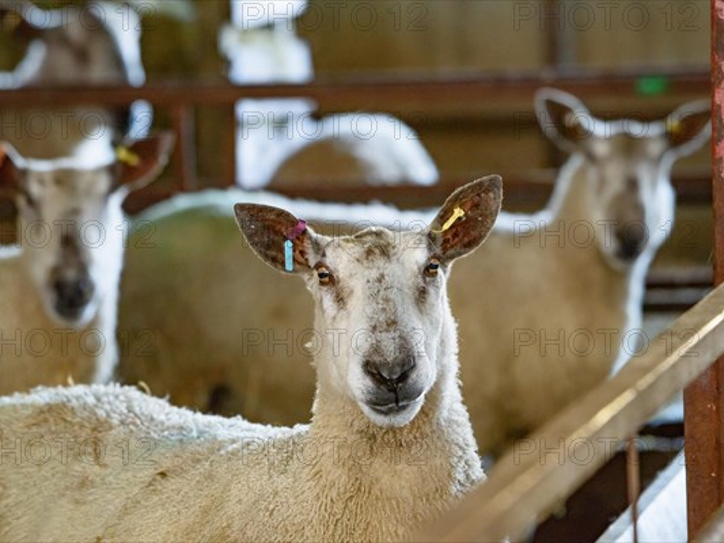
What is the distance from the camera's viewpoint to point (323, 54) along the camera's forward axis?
37.2 ft

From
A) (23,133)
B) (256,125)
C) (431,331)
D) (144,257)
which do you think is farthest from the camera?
(256,125)

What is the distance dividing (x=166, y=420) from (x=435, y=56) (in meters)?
7.95

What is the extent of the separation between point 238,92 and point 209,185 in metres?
0.71

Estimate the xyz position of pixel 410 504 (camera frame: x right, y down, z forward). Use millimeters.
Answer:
(106, 507, 2800)

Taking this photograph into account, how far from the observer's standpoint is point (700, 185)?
22.8 feet

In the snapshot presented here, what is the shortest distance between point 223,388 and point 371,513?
2.85 meters

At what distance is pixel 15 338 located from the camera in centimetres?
489

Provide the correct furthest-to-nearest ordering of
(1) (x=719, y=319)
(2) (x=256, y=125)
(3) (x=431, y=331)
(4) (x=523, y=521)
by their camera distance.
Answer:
(2) (x=256, y=125) > (3) (x=431, y=331) > (1) (x=719, y=319) > (4) (x=523, y=521)

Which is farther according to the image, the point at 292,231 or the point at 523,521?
the point at 292,231

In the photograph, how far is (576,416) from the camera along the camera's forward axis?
5.64ft

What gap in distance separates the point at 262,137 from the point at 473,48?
1.94 meters

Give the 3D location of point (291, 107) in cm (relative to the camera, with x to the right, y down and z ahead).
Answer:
(-62, -144, 1132)

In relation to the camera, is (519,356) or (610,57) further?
(610,57)

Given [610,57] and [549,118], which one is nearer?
[549,118]

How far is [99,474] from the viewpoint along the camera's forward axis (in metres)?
3.30

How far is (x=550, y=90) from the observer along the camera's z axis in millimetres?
6795

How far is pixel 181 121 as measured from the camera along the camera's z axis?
22.8ft

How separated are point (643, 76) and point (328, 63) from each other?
16.3 feet

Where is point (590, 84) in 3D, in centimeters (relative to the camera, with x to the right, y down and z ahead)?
(121, -99, 679)

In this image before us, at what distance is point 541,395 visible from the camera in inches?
213

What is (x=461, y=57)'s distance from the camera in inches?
431

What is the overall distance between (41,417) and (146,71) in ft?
26.2
